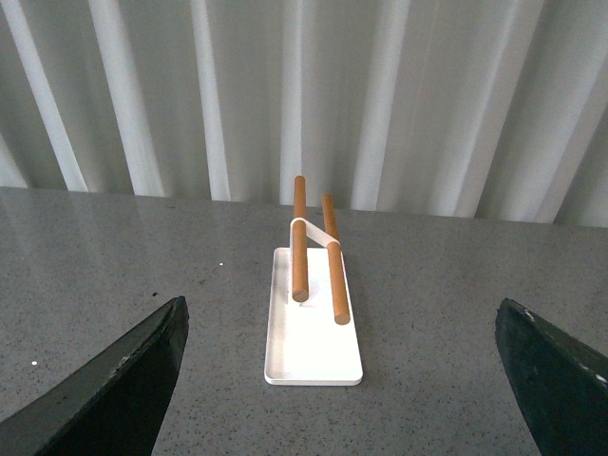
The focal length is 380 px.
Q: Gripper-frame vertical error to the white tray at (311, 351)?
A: down by 26.8 cm
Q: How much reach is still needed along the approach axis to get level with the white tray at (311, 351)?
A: 23.5 cm
